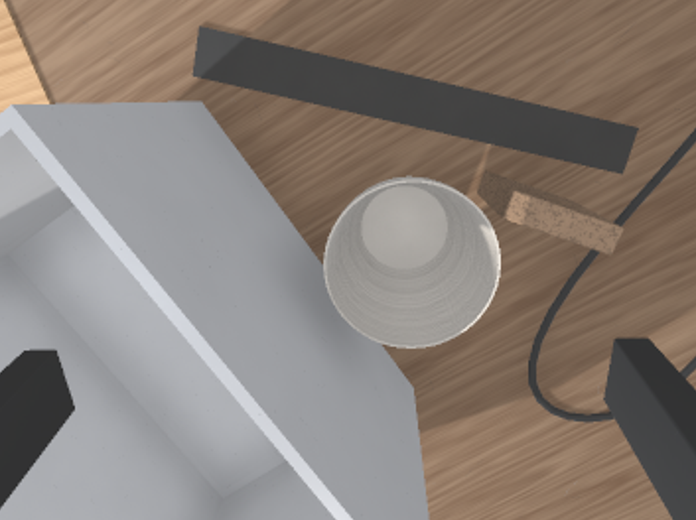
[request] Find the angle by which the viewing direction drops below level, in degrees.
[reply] approx. 72 degrees
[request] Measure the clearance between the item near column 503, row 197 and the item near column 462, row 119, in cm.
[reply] approx. 2 centimeters
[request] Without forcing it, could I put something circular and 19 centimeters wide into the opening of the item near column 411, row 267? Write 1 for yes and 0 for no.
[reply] 0
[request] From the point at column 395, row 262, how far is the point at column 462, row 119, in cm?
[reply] approx. 11 centimeters
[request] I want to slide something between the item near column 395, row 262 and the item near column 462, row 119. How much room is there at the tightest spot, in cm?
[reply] approx. 4 centimeters
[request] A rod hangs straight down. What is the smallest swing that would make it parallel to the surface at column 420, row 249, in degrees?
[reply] approx. 89 degrees
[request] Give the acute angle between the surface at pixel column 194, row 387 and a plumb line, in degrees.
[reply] approx. 90 degrees
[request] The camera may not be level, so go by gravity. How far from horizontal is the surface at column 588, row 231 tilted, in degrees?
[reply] approx. 1 degree
